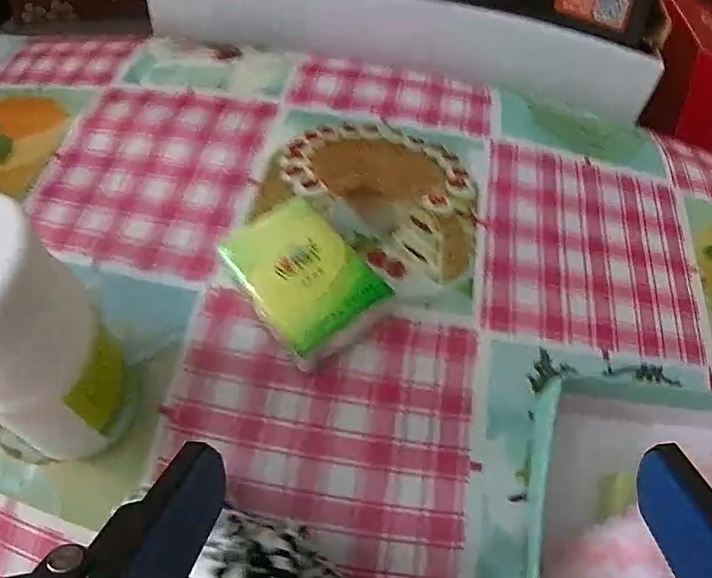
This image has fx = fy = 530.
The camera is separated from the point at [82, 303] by 6.0 inches.
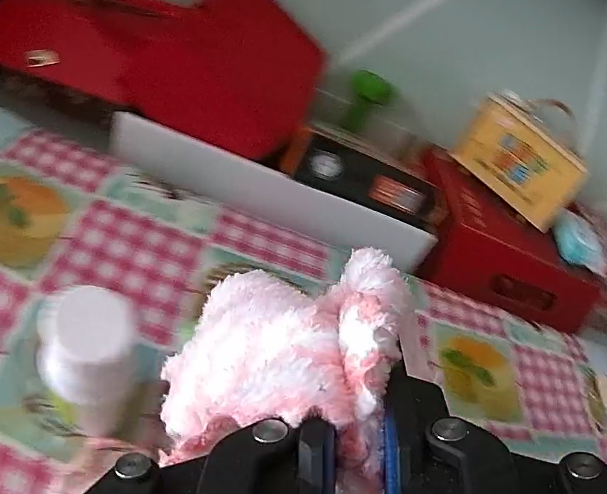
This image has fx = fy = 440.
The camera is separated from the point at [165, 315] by 13.4 inches.
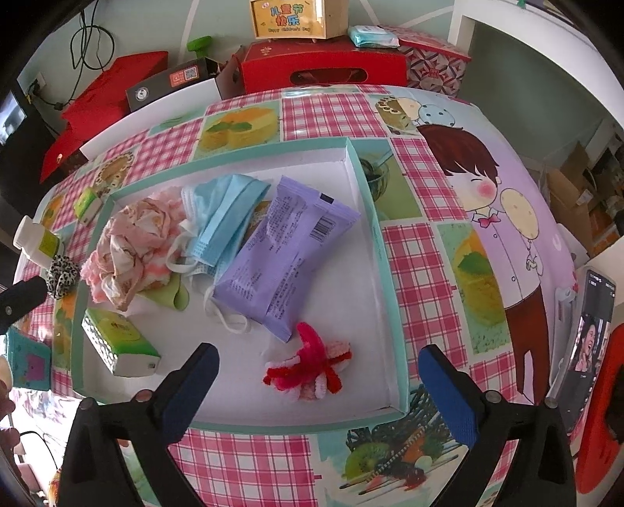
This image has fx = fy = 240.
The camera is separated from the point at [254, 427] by 4.7 inches.
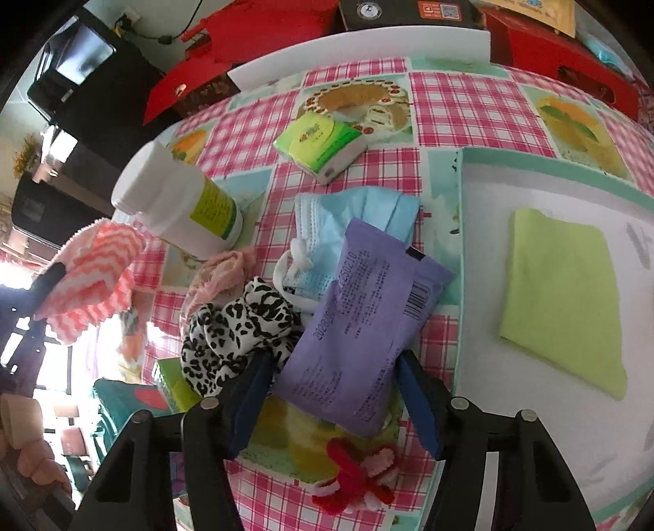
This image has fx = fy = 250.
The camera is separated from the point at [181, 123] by 12.1 inches.
